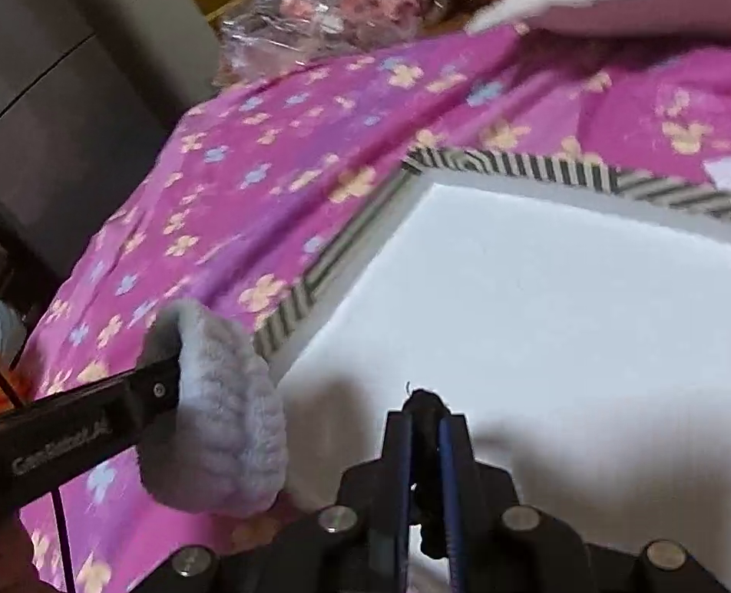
I want to know how far the spot at pixel (200,13) is from the camera.
about 47.7 in
What depth would a depth sensor at the camera report for the spot at pixel (333,110)?
about 21.0 in
Depth reading at the spot at pixel (692,304)?
about 7.6 in
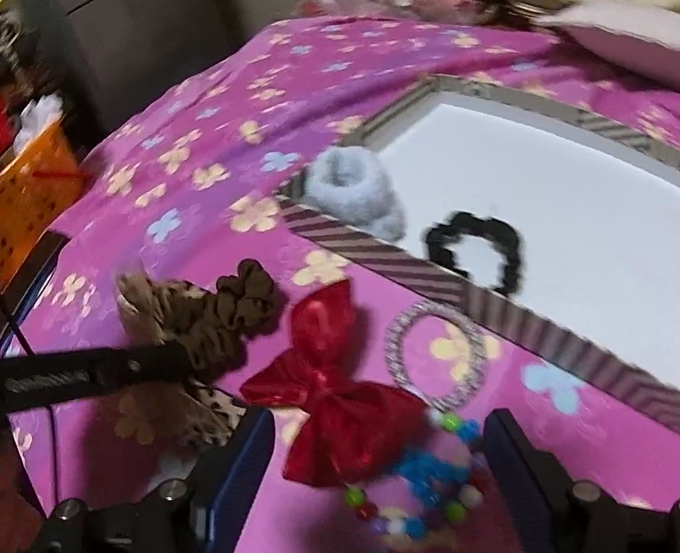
I want to know how far the spot at pixel (174,346) is from the camera.
about 7.6 in
What depth would a depth sensor at the camera report for the spot at pixel (585,26)?
about 12.3 in
Depth reading at the spot at pixel (470,515)?
about 5.6 in
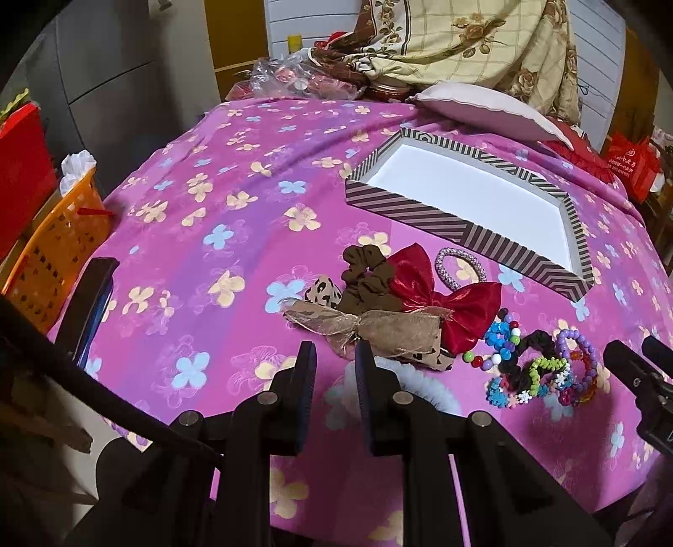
I want to know how far the spot at pixel (484,310) is from the camera.
about 7.0 in
What depth would a depth sensor at the camera report for the spot at pixel (224,346)?
about 8.2 in
Depth reading at the spot at pixel (369,86)?
about 28.7 in
